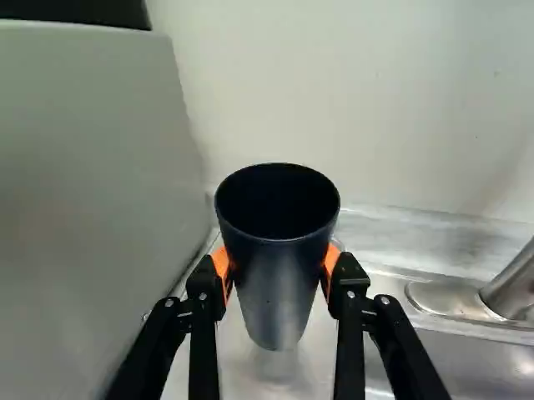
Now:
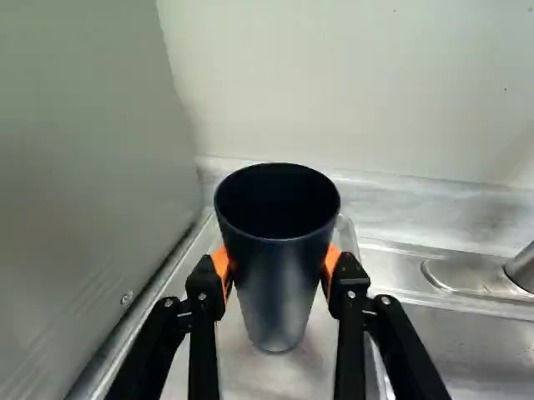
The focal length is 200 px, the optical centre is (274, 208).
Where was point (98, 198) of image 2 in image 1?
[129, 233]
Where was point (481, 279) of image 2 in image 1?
[458, 302]
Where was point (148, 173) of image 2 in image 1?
[167, 207]
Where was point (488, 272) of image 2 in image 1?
[465, 295]
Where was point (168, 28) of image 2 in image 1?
[186, 79]
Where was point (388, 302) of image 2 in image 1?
on the gripper
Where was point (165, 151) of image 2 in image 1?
[181, 186]
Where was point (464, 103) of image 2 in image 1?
[440, 148]
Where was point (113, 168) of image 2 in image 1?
[141, 208]
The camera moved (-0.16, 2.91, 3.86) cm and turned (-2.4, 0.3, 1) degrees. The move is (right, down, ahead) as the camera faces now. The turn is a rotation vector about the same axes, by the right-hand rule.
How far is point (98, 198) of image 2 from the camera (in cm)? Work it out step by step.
Same point in image 1: (129, 233)
Lens distortion: small
Without the rotation = (129, 233) rotated by (2.4, -0.3, -1) degrees = (128, 227)
Shift in x = 128 - 98 = 30 px
Pixels from centre = 128 - 274 = -146 px
Depth = (focal length * move right - pixels from centre * move ahead) / shift = (200 * (-0.16) - (-146) * 3.86) / 30 = (-32 - (-563.56)) / 30 = 531.56 / 30 = 17.7 cm
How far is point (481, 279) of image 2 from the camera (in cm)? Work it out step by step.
Same point in image 1: (458, 302)
Lens distortion: too large to triangulate
Depth: about 26.6 cm
